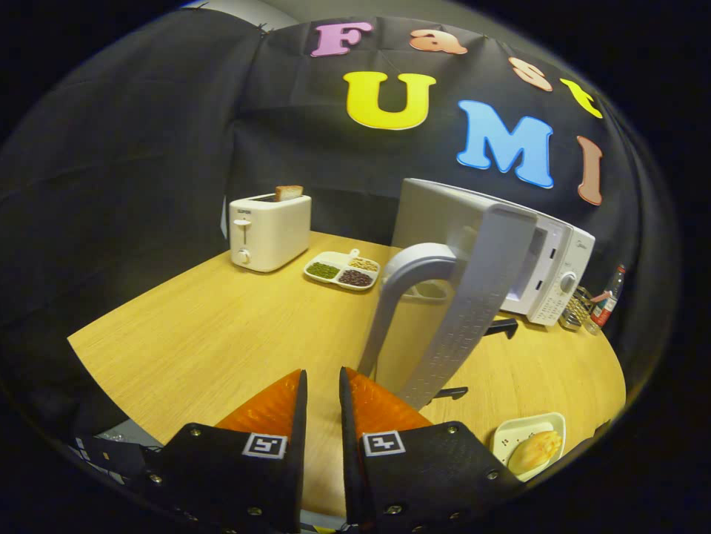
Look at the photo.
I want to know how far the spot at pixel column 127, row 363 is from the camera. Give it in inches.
Roughly 7.8in from the viewpoint.
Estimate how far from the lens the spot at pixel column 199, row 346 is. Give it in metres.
It's about 0.277m away.
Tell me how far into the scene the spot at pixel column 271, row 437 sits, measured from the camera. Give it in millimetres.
Close to 61mm.
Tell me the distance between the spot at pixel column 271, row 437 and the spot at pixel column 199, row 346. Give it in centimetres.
It's about 29.6cm.
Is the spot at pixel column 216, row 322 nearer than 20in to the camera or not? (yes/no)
yes
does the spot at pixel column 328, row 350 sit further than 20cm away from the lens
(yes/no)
yes
